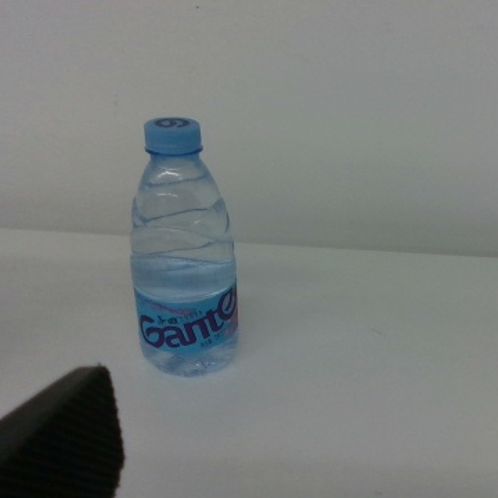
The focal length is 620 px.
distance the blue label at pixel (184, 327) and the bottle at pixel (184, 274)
Around 0.037 m

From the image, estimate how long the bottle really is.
Around 0.171 m

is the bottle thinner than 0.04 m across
No

